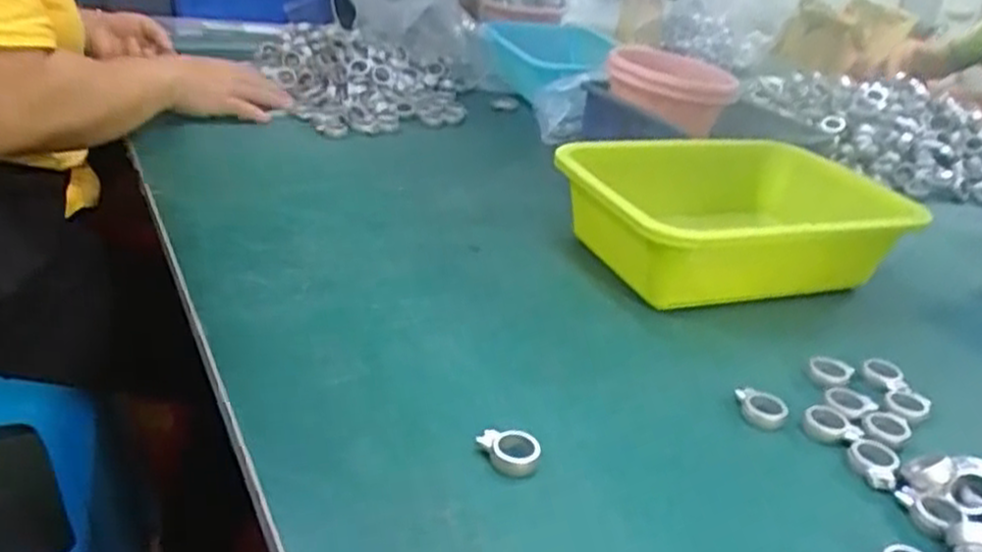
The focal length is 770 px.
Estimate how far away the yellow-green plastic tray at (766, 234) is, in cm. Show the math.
Edge pixels: (571, 227), (932, 217)
Physical size ~ 30.5 cm
Apparent size = sqrt((932 - 571)**2 + (227 - 217)**2) = 361 px
Distance from the camera = focal length * physical size / apparent size = 770 * 30.5 / 361 = 65.1 cm
